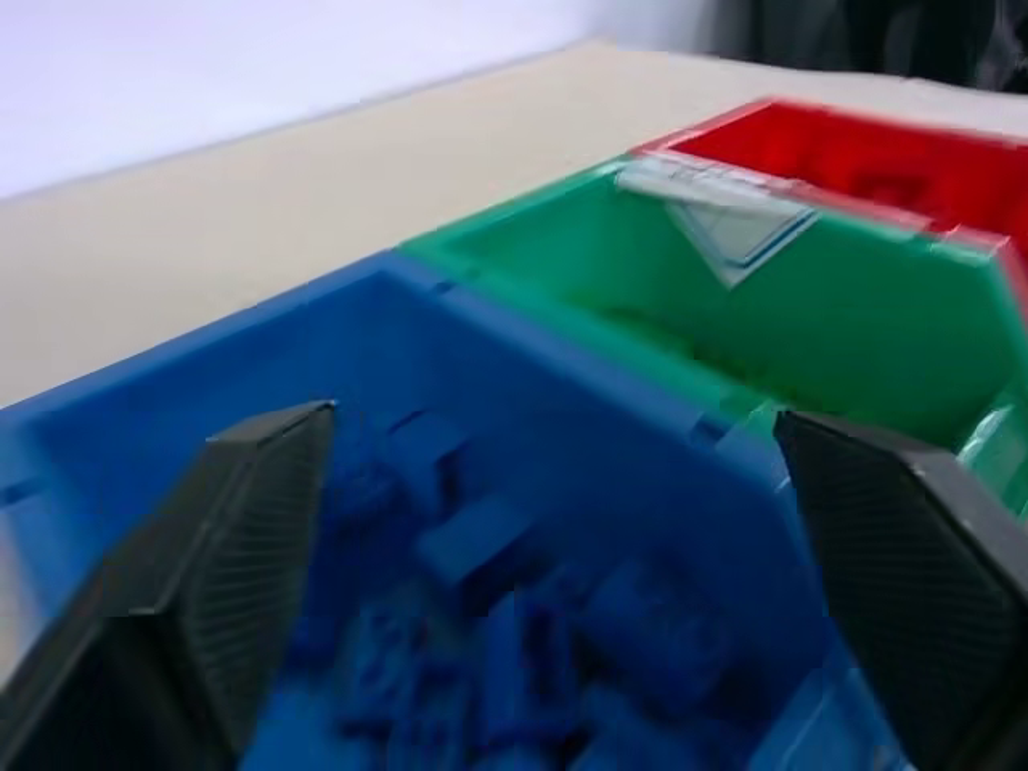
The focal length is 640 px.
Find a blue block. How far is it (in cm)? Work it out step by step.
Pixel: (526, 699)
Endpoints: (528, 595), (528, 741)
Span in pixels = 741 − 595 = 146 px
Real span ≈ 3.7 cm
Distance from the camera = focal length × real span ÷ span in pixels = 640 × 3.7 ÷ 146 = 16.2 cm
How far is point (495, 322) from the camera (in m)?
0.176
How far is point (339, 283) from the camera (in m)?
0.186
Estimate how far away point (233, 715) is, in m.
0.064
